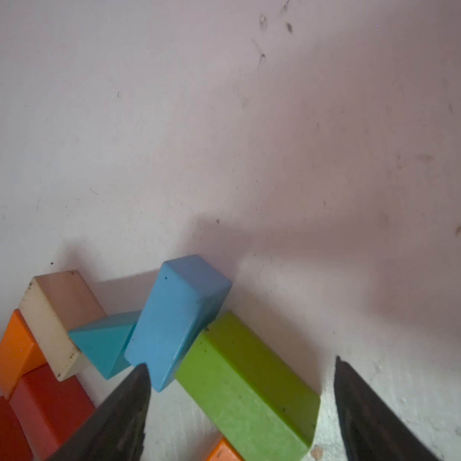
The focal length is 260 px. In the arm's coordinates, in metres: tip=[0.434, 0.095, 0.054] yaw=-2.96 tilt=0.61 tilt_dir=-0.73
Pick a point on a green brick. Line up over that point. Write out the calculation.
Green brick: pixel (253, 396)
Where the gripper would land: (280, 333)
Offset right in the picture ≈ -0.004 m
Offset up in the picture ≈ -0.017 m
Picture right, in the arm's axes = (cos(yaw), sin(yaw)) = (cos(-2.96), sin(-2.96)) = (-0.984, -0.181)
Picture up, in the arm's axes = (-sin(yaw), cos(yaw)) = (0.181, -0.984)
Move = offset right · picture right + offset up · picture up = -0.004 · (-0.984, -0.181) + (-0.017) · (0.181, -0.984) = (0.001, 0.017) m
New position = tip + move = (0.434, 0.095) + (0.001, 0.017) = (0.435, 0.112) m
Distance to move = √(0.001² + 0.017²) = 0.017 m
Lined up already (within 0.02 m)? 0.017 < 0.02, so yes
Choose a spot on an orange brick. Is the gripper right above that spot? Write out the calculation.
Orange brick: pixel (17, 357)
Where the gripper would land: (280, 333)
Offset right in the picture ≈ -0.182 m
Offset up in the picture ≈ -0.035 m
Picture right, in the arm's axes = (cos(yaw), sin(yaw)) = (cos(-2.96), sin(-2.96)) = (-0.984, -0.181)
Picture up, in the arm's axes = (-sin(yaw), cos(yaw)) = (0.181, -0.984)
Move = offset right · picture right + offset up · picture up = -0.182 · (-0.984, -0.181) + (-0.035) · (0.181, -0.984) = (0.173, 0.067) m
New position = tip + move = (0.434, 0.095) + (0.173, 0.067) = (0.607, 0.162) m
Distance to move = √(0.173² + 0.067²) = 0.186 m
Lined up (within 0.02 m)? 0.186 ≥ 0.02, so no
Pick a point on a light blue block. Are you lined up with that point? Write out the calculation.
Light blue block: pixel (191, 289)
Where the gripper would land: (280, 333)
Offset right in the picture ≈ -0.035 m
Offset up in the picture ≈ 0.025 m
Picture right, in the arm's axes = (cos(yaw), sin(yaw)) = (cos(-2.96), sin(-2.96)) = (-0.984, -0.181)
Picture up, in the arm's axes = (-sin(yaw), cos(yaw)) = (0.181, -0.984)
Move = offset right · picture right + offset up · picture up = -0.035 · (-0.984, -0.181) + 0.025 · (0.181, -0.984) = (0.039, -0.018) m
New position = tip + move = (0.434, 0.095) + (0.039, -0.018) = (0.473, 0.077) m
Distance to move = √(0.039² + (-0.018)²) = 0.043 m
Lined up (within 0.02 m)? 0.043 ≥ 0.02, so no
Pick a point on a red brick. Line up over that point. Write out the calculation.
Red brick: pixel (50, 404)
Where the gripper would land: (280, 333)
Offset right in the picture ≈ -0.160 m
Offset up in the picture ≈ -0.065 m
Picture right, in the arm's axes = (cos(yaw), sin(yaw)) = (cos(-2.96), sin(-2.96)) = (-0.984, -0.181)
Picture up, in the arm's axes = (-sin(yaw), cos(yaw)) = (0.181, -0.984)
Move = offset right · picture right + offset up · picture up = -0.160 · (-0.984, -0.181) + (-0.065) · (0.181, -0.984) = (0.146, 0.093) m
New position = tip + move = (0.434, 0.095) + (0.146, 0.093) = (0.580, 0.188) m
Distance to move = √(0.146² + 0.093²) = 0.173 m
Lined up already (within 0.02 m)? 0.173 ≥ 0.02, so no
